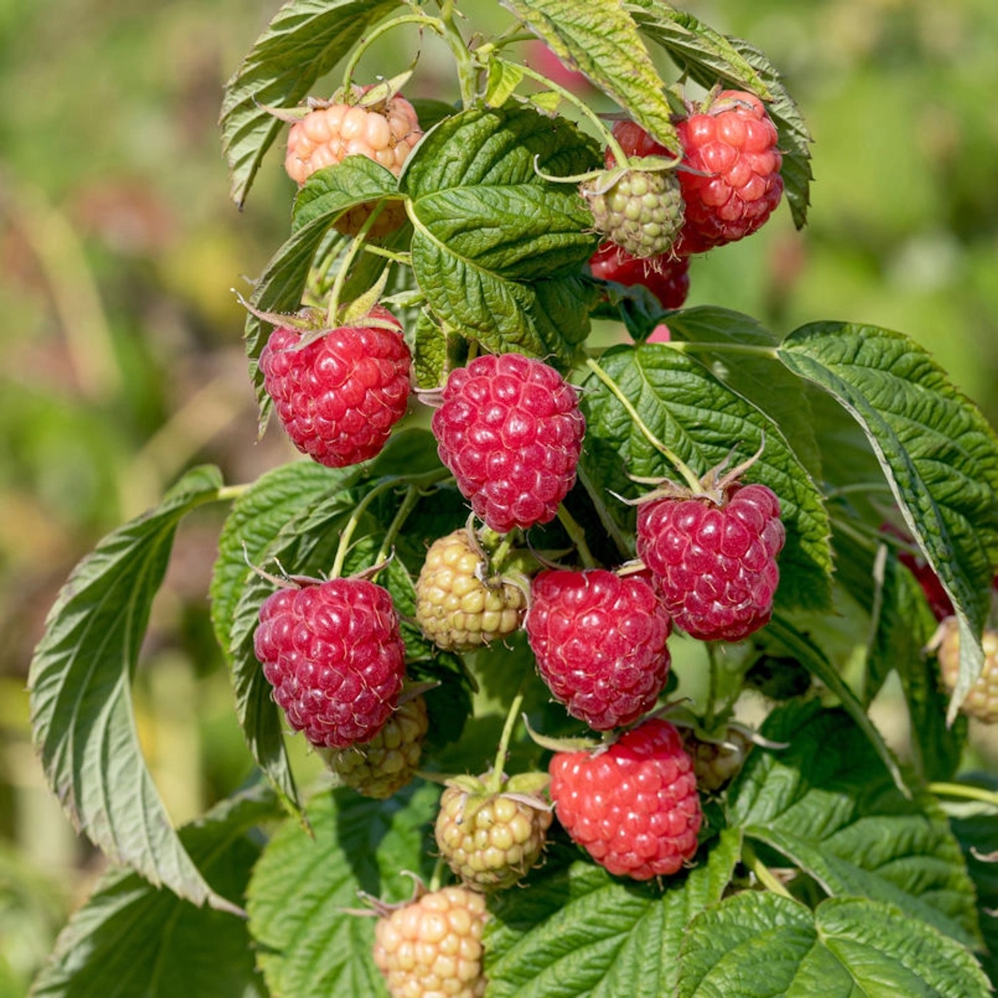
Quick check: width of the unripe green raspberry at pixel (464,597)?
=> 0.6 in
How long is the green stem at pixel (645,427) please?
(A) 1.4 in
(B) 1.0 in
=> B
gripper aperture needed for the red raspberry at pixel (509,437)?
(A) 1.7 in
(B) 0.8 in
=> B
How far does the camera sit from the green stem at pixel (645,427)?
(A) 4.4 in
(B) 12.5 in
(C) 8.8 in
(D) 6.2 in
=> B
